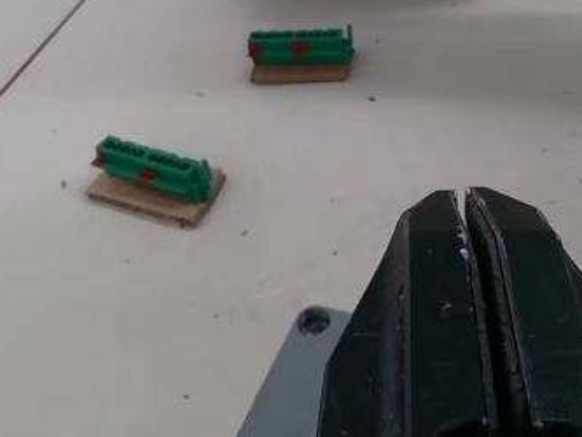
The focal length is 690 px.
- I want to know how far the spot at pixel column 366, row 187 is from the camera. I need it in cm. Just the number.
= 26.7
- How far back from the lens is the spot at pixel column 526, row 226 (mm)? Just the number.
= 76
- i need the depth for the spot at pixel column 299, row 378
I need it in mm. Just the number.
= 149
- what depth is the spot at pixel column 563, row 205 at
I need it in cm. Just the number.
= 24.4
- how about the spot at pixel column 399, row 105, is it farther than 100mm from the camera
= Yes.
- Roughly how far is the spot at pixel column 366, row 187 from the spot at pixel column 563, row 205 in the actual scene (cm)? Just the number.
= 7.5
